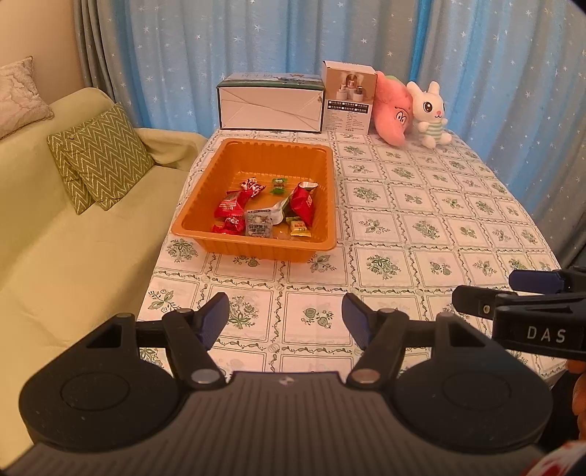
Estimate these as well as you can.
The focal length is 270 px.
Which would the camera see as farther away: the sofa at (73,256) or point (331,333)?
the sofa at (73,256)
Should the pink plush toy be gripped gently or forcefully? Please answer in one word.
Gently
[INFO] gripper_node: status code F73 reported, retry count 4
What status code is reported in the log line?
The reported status code is F73.
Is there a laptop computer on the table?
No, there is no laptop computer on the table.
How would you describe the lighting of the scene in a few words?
Bright and fairly even
